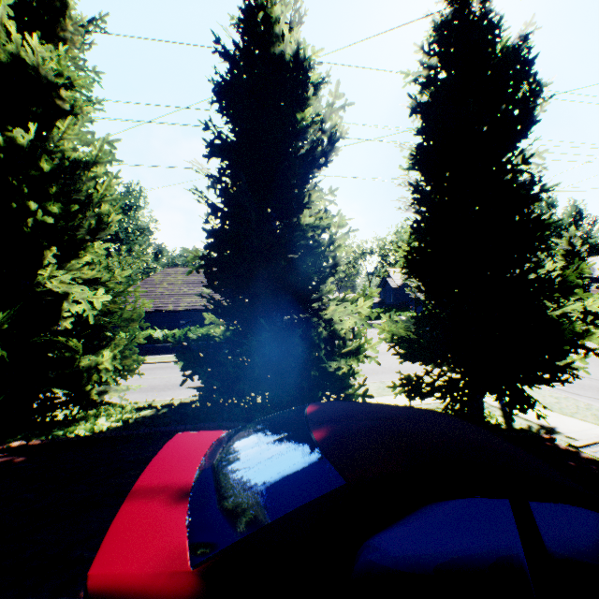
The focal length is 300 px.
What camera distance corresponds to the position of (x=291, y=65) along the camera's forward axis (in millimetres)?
7078

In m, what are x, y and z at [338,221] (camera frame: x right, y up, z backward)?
(0.81, 1.63, -6.23)

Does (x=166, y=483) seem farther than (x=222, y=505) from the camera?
Yes

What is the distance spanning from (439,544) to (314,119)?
7.81 meters

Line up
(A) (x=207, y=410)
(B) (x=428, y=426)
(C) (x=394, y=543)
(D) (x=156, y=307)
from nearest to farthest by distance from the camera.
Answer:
1. (C) (x=394, y=543)
2. (B) (x=428, y=426)
3. (A) (x=207, y=410)
4. (D) (x=156, y=307)

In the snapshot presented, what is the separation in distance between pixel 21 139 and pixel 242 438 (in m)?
7.25

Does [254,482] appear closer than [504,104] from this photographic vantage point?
Yes

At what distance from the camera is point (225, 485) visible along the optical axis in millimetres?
1780

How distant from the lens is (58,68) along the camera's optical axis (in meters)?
6.32

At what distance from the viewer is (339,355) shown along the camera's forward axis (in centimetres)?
701

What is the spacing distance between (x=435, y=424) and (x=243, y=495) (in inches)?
60.3

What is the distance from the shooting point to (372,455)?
1.75 metres

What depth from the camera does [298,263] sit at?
628 centimetres

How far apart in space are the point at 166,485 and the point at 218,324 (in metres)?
6.74

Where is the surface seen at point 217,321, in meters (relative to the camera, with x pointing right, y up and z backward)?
(-2.31, -0.62, -8.46)

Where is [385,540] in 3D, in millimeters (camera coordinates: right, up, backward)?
(407, -1145, -1423)

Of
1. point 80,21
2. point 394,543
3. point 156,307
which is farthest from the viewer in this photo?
point 156,307

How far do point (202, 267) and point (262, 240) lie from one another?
7.25 ft

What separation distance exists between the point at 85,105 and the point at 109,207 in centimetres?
243

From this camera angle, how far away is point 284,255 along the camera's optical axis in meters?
6.35

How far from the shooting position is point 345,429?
2.06 metres

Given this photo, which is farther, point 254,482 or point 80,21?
point 80,21

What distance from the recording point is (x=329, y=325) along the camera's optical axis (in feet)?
21.9
